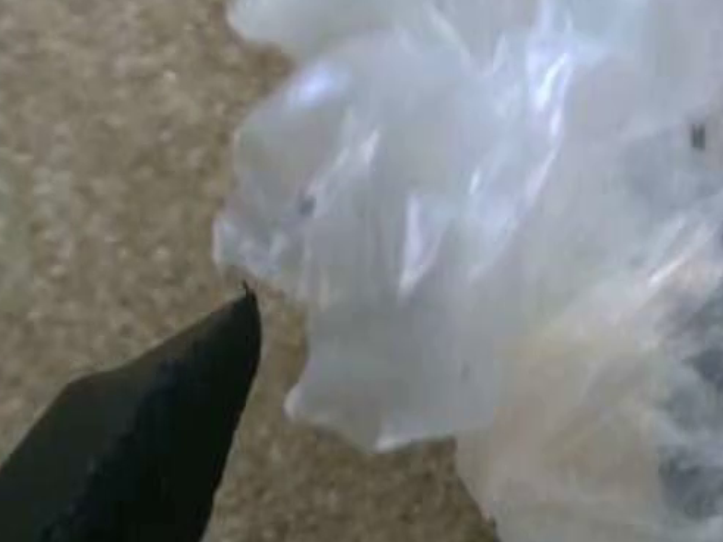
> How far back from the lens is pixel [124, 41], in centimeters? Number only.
14.7
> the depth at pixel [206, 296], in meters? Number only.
0.137
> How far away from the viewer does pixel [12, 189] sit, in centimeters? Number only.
14.4
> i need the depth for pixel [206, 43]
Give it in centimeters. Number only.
14.5
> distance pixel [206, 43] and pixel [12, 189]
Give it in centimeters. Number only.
4.0
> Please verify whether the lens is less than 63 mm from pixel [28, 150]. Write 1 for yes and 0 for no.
0
